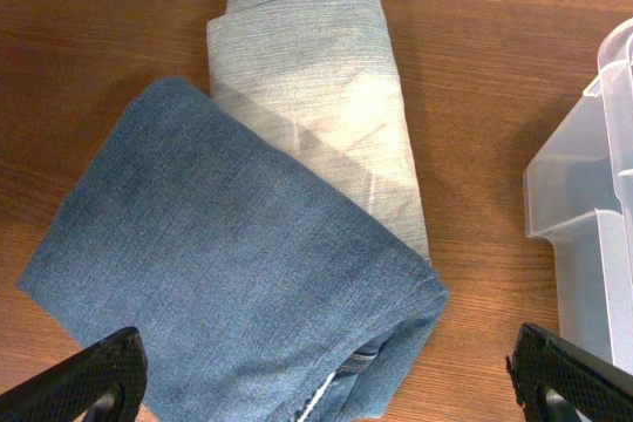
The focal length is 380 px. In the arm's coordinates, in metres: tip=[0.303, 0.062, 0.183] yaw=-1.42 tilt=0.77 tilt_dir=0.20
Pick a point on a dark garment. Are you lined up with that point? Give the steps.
Dark garment: at (208, 247)
Spot straight below the gripper: (340, 341)
Offset right in the picture: about -0.079 m
Offset up in the picture: about 0.051 m
Picture right, in the arm's axes = (cos(yaw), sin(yaw)) = (cos(-1.42), sin(-1.42)) = (0.150, -0.989)
Picture up, in the arm's axes = (-sin(yaw), cos(yaw)) = (0.989, 0.150)
Move = offset right * picture right + offset up * picture up = -0.079 * (0.150, -0.989) + 0.051 * (0.989, 0.150) = (0.039, 0.086) m
Target = tip + move = (0.303, 0.062) + (0.039, 0.086) = (0.342, 0.148) m
Length of the move = sqrt(0.039^2 + 0.086^2) = 0.094 m
Lined up (within 0.02 m)? 0.094 >= 0.02, so no
